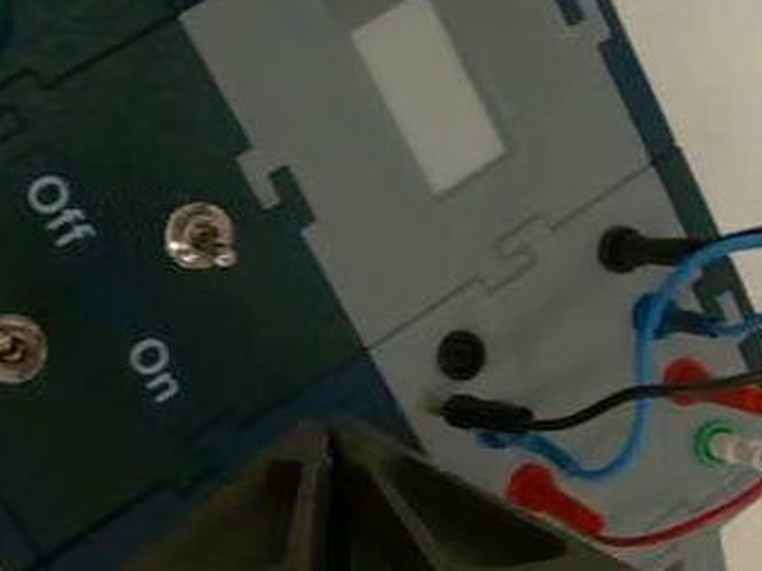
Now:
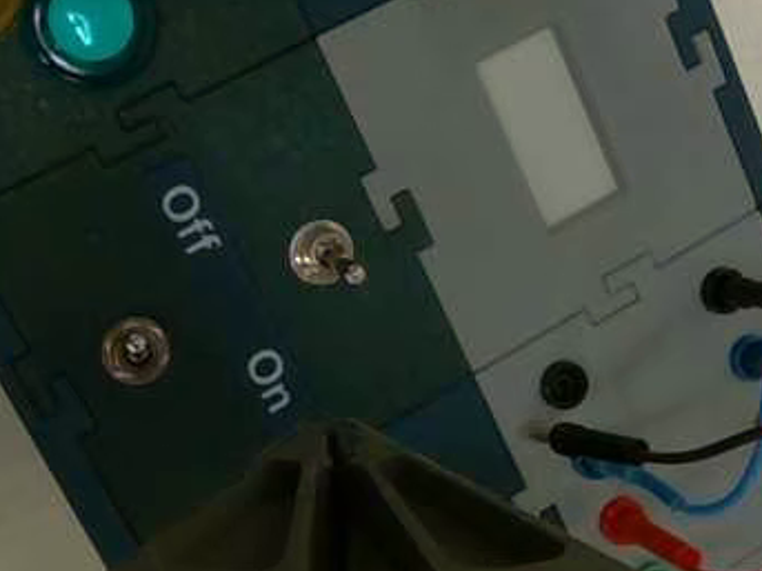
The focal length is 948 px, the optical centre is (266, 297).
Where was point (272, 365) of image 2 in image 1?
[155, 354]
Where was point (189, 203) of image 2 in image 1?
[57, 193]
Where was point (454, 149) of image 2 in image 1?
[331, 122]
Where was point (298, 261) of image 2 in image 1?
[174, 246]
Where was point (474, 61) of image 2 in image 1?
[347, 29]
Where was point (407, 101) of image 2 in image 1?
[279, 75]
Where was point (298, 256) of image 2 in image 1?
[173, 242]
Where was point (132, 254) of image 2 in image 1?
[1, 250]
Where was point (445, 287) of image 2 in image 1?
[331, 264]
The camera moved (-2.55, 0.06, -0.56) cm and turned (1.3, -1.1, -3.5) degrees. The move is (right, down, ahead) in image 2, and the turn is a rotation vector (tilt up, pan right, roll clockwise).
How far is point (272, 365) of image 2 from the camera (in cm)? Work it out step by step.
Match in image 1: (155, 354)
Lens distortion: small
With the camera's turn undone = (155, 354) rotated by (-1.3, 1.1, 3.5) degrees = (169, 369)
Disparity in x = 169 - 272 = -103 px
Pixels from centre = 169 - 266 = -97 px
Depth = (focal length * move right - pixels from centre * move ahead) / disparity = (948 * (-2.55) - (-97) * (-0.56)) / (-103) = (-2417.4 - 54.32) / (-103) = -2471.72 / (-103) = 24.0 cm
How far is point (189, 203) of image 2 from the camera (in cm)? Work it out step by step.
Match in image 1: (57, 193)
Lens distortion: small
With the camera's turn undone = (57, 193) rotated by (-1.3, 1.1, 3.5) degrees = (82, 203)
Disparity in x = 82 - 189 = -107 px
Pixels from centre = 82 - 266 = -184 px
Depth = (focal length * move right - pixels from centre * move ahead) / disparity = (948 * (-2.55) - (-184) * (-0.56)) / (-107) = (-2417.4 - 103.04) / (-107) = -2520.44 / (-107) = 23.6 cm
